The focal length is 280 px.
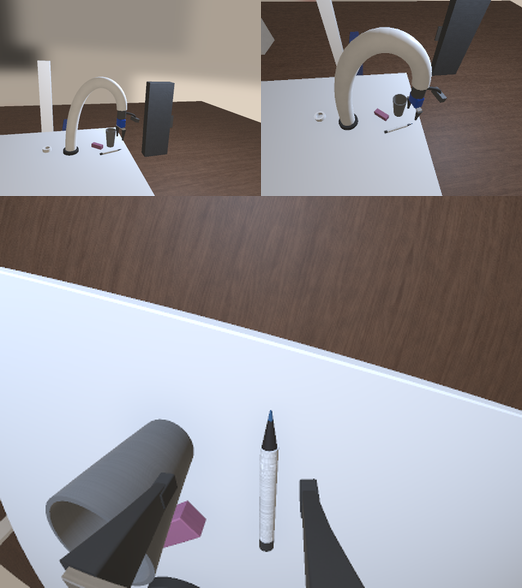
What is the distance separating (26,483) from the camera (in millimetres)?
275

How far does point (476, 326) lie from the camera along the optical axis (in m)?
0.976

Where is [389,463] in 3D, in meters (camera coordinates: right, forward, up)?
(0.104, 0.210, -0.061)

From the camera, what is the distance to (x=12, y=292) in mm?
191

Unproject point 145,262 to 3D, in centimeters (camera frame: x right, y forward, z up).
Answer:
(-49.3, 102.3, 51.9)

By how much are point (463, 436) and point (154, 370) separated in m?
0.259

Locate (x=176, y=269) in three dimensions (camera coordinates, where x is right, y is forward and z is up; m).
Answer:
(-0.352, 1.024, 0.478)

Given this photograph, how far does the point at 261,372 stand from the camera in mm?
193

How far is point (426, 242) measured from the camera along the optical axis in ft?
2.908

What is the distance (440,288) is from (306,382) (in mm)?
1111

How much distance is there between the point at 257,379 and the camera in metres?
0.195

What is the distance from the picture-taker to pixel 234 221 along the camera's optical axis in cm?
94.2

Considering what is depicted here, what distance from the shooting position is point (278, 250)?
3.174ft

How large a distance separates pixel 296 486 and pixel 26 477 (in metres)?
0.338

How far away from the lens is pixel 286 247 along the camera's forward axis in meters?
0.960
